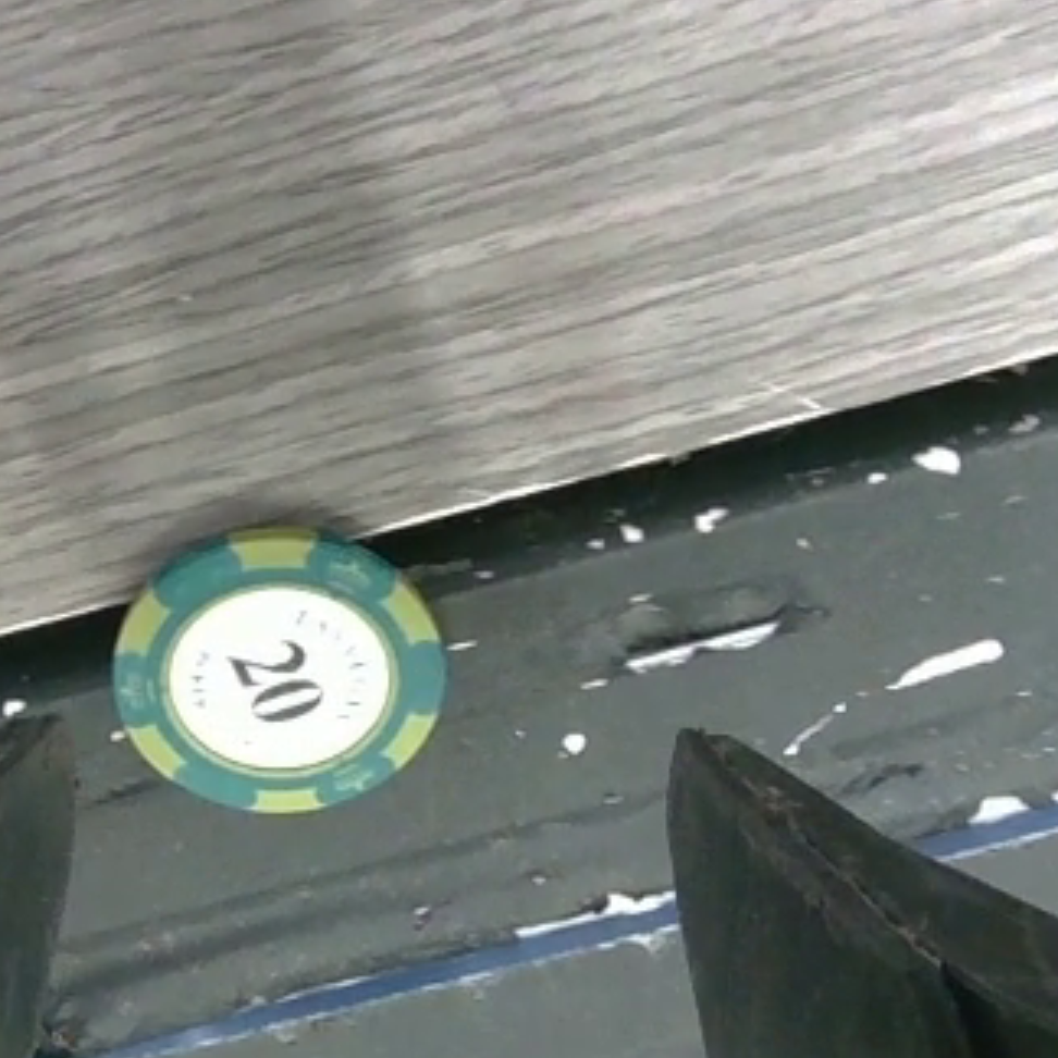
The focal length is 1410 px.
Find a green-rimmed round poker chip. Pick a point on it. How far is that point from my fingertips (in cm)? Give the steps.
Where the fingertips would meet: at (358, 768), depth ≈ 14.9 cm
Green-rimmed round poker chip: at (279, 671), depth ≈ 16.9 cm
Forward = object depth − fingertip depth = 16.9 − 14.9 = 2.0 cm
Right of the fingertips ≈ -1.0 cm
Down from the fingertips ≈ -0.9 cm
Distance = √(forward² + right² + down²) = √(2.0² + (-1.0)² + (-0.9)²) = 2.4 cm
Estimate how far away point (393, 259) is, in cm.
14.9
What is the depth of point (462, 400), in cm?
15.7
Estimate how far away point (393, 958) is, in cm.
19.8
